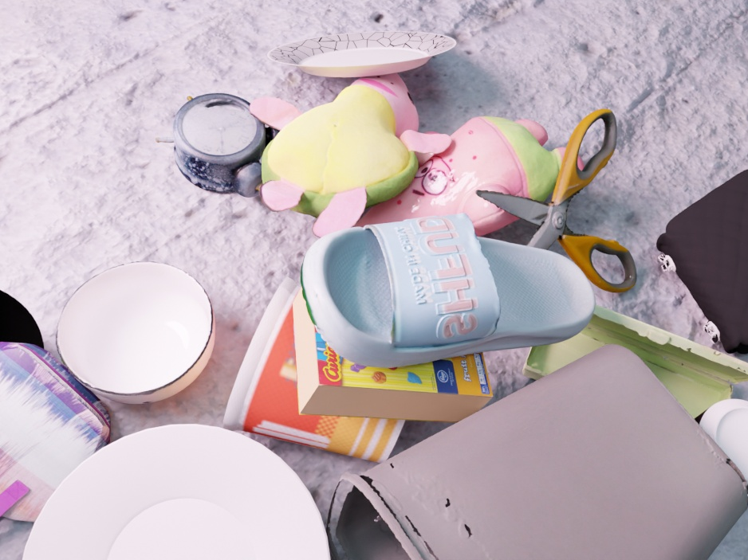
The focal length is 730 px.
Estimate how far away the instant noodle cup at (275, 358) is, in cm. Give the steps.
Edge pixels: (240, 363), (404, 424)
Actual size across the view: about 13.6 cm
Size in pixels = sqrt((404 - 240)^2 + (424 - 363)^2) = 175 px
Depth = focal length * actual size / size in pixels = 730 * 13.6 / 175 = 56.7 cm
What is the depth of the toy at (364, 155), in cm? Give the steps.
Edge pixels: (261, 177), (452, 139)
Actual size across the view: about 17.8 cm
Size in pixels = sqrt((452 - 261)^2 + (177 - 139)^2) = 195 px
Depth = focal length * actual size / size in pixels = 730 * 17.8 / 195 = 66.6 cm
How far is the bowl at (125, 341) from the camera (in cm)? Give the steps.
Edge pixels: (55, 333), (214, 332)
Actual size across the view: about 12.7 cm
Size in pixels = sqrt((214 - 55)^2 + (333 - 332)^2) = 159 px
Depth = focal length * actual size / size in pixels = 730 * 12.7 / 159 = 58.3 cm
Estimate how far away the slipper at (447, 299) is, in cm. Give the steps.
Edge pixels: (308, 312), (583, 273)
Actual size across the view: about 19.5 cm
Size in pixels = sqrt((583 - 308)^2 + (312 - 273)^2) = 278 px
Depth = focal length * actual size / size in pixels = 730 * 19.5 / 278 = 51.2 cm
